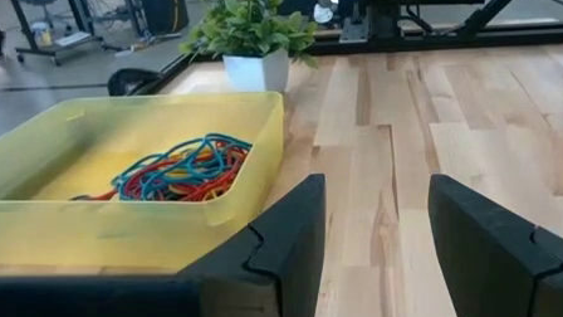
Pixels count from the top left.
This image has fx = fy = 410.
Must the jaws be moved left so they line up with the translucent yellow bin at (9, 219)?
yes
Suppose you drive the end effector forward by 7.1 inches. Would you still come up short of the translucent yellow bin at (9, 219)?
no
